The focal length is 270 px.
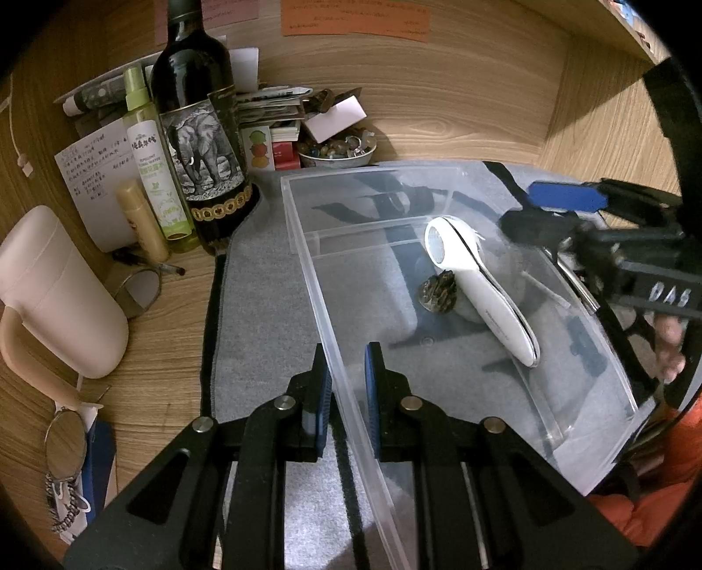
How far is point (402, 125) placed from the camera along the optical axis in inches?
14.80

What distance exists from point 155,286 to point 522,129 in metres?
0.660

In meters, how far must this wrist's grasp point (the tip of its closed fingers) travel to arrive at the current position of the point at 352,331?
0.066

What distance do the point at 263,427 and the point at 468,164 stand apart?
452 millimetres

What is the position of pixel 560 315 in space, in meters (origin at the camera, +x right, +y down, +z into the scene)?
(0.206, 0.031, 0.207)

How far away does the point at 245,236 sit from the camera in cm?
24.4

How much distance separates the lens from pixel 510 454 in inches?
2.04

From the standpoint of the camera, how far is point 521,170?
385mm

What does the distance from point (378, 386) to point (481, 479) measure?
0.047 meters

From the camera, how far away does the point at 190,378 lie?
0.580ft

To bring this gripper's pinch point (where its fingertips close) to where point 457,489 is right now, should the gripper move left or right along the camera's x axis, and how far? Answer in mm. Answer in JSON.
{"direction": "right", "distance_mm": 24}

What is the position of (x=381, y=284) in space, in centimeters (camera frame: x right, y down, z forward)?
(2.5, 0.0, 22.5)

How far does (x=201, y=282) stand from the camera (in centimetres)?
23.8

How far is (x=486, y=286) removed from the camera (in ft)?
0.605

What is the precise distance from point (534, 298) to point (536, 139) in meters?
0.435

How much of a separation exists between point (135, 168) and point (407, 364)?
0.304m

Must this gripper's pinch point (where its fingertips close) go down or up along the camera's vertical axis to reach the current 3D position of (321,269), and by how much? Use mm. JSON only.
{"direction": "up", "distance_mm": 48}

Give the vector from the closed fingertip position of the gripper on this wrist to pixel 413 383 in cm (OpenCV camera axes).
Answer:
(4.2, 3.3, 4.1)

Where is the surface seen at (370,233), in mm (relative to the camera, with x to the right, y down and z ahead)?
(17, -49, 251)

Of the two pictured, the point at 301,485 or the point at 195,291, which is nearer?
the point at 301,485

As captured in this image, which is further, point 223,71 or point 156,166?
point 156,166

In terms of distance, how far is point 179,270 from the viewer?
243 mm

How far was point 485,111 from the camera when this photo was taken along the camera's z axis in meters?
0.367

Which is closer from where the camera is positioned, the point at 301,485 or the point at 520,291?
the point at 301,485

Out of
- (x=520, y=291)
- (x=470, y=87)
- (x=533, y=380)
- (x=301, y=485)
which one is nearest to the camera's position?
(x=301, y=485)

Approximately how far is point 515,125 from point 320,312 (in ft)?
1.778

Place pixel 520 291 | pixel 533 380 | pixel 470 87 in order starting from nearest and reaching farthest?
pixel 533 380
pixel 520 291
pixel 470 87
